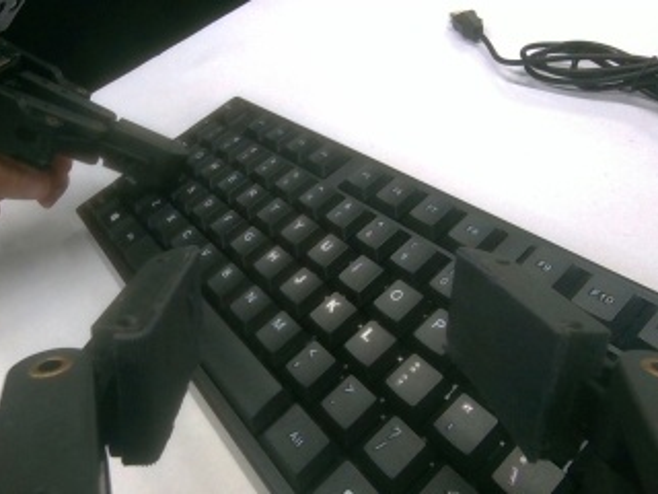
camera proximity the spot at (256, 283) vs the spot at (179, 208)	The spot at (256, 283).
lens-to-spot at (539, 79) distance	26.7 centimeters.
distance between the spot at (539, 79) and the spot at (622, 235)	12.0 centimeters.
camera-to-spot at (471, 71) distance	29.0 centimeters.
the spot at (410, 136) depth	26.0 centimeters.
